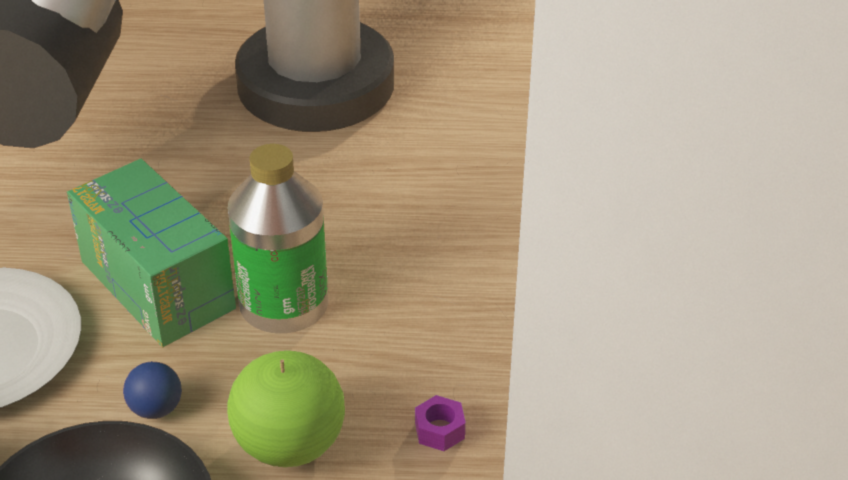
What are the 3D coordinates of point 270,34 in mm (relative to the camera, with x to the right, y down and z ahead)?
(-133, -178, 1194)

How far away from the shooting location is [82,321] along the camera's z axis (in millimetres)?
1031

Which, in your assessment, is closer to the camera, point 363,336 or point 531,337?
point 531,337

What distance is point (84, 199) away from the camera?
1.024 meters

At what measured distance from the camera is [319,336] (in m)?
1.020

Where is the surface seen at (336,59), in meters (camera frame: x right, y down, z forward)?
(-0.076, -0.156, 1.194)

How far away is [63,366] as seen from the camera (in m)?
0.975

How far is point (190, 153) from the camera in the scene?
1183 millimetres

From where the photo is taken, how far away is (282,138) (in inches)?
47.23

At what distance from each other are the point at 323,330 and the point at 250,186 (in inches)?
5.13

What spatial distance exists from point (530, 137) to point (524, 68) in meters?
0.721

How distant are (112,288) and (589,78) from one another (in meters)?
0.619

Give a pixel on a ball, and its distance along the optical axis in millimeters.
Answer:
[152,390], 934 millimeters

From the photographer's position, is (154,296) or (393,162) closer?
(154,296)

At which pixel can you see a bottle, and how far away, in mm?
(278, 244), 964 mm

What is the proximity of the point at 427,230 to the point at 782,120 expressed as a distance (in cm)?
70.7

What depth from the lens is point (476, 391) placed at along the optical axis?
980 millimetres

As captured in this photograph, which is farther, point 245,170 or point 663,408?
point 245,170

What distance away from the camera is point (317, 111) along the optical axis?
118.7 cm
